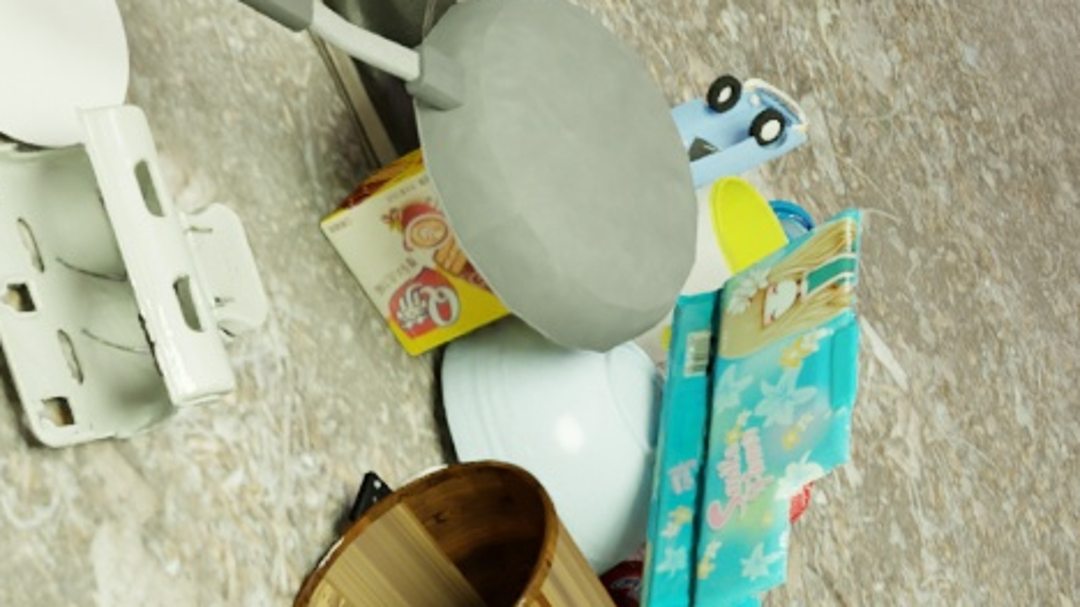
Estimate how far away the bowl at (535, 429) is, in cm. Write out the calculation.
Opposite edges: (598, 352), (600, 571)
Real size ~ 11.1 cm
Size in pixels = sqrt((600 - 598)**2 + (571 - 352)**2) = 219 px
Focal length ~ 2120 px
Distance from the camera = focal length * real size / size in pixels = 2120 * 11.1 / 219 = 107.5 cm
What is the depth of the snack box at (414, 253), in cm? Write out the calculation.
Opposite edges: (366, 180), (456, 339)
Real size ~ 8.9 cm
Size in pixels = sqrt((456 - 366)**2 + (339 - 180)**2) = 183 px
Distance from the camera = focal length * real size / size in pixels = 2120 * 8.9 / 183 = 103.1 cm
